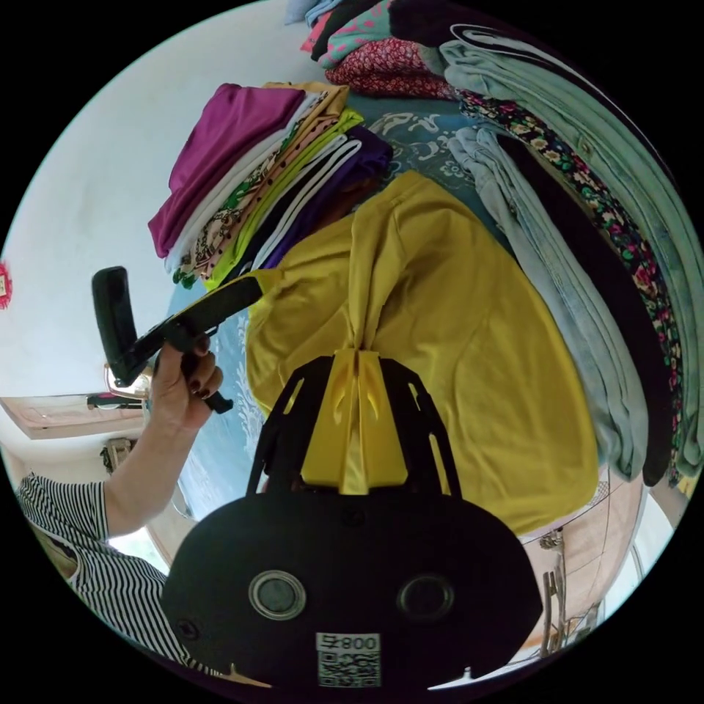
Which is more close to camera, the point at <196, 210> or the point at <223, 256>? Tell me briefly. -> Going with the point at <196, 210>.
How far does the camera sit from the point at <240, 206>? In inches, please. Tell me briefly. -> 8.3 inches.
the depth at the point at <204, 199>? In inches, please. Tell me briefly. -> About 7.2 inches from the camera.
What's the depth to the point at <325, 195>? In inches, please. Tell me briefly. -> Maybe 9.7 inches.
